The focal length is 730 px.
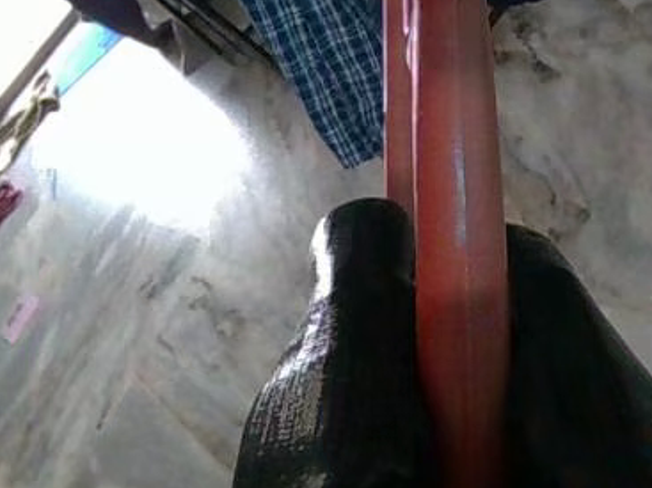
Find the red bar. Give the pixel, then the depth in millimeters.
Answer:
(441, 38), 73 millimeters

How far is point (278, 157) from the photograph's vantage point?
4.989 feet

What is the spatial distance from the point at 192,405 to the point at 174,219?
50.7cm

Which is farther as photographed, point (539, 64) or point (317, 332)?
point (539, 64)

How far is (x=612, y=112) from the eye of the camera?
39.80 inches

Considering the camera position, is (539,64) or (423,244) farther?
(539,64)

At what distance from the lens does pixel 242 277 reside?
4.621 feet

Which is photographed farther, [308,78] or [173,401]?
[173,401]

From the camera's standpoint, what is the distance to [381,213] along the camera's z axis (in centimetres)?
8.0

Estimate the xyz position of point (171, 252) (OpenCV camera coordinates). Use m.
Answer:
(-0.337, 0.018, 1.621)

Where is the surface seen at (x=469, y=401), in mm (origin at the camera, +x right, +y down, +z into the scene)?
(12, 13, 61)

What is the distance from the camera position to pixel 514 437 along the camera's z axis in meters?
0.060

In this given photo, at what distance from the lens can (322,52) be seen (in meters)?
0.585

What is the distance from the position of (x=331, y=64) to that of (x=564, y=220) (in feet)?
1.729

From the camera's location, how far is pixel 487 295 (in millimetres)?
64

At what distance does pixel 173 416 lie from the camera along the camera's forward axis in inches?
53.51

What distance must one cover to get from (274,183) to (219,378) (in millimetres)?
408

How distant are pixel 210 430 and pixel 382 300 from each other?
4.133 feet
